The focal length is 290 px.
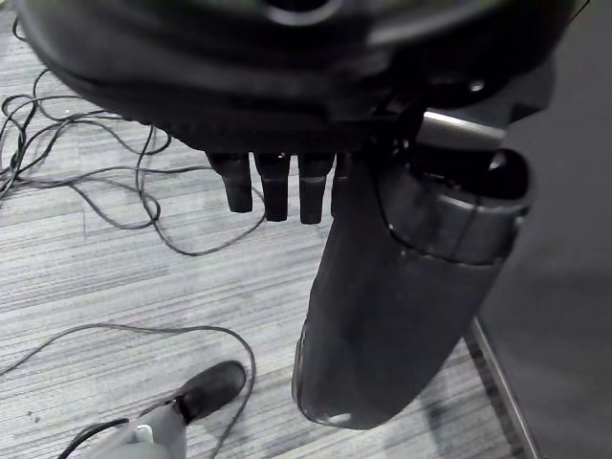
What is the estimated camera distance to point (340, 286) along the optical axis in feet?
0.23

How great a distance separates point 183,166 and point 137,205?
142mm

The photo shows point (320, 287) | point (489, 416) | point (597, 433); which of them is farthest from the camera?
point (489, 416)

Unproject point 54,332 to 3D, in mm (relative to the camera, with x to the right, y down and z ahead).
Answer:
(-515, 180, 560)

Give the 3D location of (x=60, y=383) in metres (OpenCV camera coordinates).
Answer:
(-0.478, 0.267, 0.532)

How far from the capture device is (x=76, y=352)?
0.55 metres

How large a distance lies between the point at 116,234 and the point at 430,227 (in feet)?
2.49

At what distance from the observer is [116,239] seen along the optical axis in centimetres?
64.4

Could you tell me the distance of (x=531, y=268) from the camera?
30.4 cm

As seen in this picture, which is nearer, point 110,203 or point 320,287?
point 320,287

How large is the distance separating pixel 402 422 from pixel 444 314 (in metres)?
0.66

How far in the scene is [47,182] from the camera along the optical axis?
0.67 meters

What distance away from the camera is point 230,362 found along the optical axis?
57.8 cm

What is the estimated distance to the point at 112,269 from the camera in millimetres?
619

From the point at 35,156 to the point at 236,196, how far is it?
33.54 inches

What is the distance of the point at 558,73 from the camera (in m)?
0.24

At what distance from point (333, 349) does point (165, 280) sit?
64.6cm

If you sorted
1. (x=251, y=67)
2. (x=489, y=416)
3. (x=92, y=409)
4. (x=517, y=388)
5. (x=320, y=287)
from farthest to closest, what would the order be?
(x=489, y=416) → (x=92, y=409) → (x=517, y=388) → (x=320, y=287) → (x=251, y=67)

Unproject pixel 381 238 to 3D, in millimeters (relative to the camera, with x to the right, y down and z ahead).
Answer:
(12, 0, 58)

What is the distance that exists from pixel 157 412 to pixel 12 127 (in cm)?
78.7

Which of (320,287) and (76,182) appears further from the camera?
(76,182)

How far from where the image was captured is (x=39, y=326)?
560 millimetres

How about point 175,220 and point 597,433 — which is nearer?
point 597,433
